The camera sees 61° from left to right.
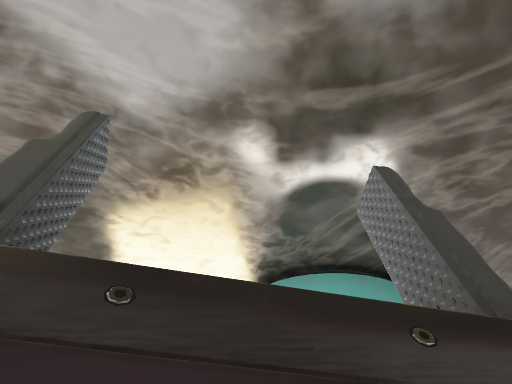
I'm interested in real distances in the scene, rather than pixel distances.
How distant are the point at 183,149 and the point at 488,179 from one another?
0.300 m

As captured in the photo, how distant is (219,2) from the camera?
291 millimetres

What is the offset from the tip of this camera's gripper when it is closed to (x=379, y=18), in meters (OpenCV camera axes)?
(0.090, -0.107, 0.108)

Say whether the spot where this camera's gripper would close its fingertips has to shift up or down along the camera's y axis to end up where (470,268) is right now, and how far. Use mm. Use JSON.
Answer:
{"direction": "down", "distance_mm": 32}

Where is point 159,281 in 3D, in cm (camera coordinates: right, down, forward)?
(-1.6, 1.5, 7.2)

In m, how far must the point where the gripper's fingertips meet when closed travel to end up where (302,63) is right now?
0.171

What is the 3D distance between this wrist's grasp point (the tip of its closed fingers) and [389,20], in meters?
0.180

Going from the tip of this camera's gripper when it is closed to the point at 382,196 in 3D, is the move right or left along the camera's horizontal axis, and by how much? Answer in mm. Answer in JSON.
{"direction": "right", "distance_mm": 57}

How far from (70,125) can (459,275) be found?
134 mm

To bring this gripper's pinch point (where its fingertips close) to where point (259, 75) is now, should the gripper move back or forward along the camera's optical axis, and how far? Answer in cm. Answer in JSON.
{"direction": "forward", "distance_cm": 15.4}

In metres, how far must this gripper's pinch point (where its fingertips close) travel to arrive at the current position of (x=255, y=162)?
0.243

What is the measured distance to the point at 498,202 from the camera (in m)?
0.458

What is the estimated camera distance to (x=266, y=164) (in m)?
0.429

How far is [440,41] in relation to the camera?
1.001 feet

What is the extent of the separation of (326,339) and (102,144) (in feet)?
0.430

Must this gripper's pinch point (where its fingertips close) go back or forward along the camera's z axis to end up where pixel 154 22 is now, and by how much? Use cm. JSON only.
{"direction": "forward", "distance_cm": 12.1}

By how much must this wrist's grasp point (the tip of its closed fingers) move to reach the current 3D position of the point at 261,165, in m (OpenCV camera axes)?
(0.012, -0.015, 0.245)

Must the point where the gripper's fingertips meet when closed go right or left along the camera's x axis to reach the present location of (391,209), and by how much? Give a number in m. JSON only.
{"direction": "right", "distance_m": 0.057}

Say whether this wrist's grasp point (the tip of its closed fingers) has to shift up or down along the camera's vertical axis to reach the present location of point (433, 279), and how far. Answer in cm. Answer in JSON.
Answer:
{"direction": "down", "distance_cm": 3.7}

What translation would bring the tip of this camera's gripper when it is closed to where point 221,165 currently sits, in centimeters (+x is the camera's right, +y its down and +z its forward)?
(-2.8, -1.6, 24.9)
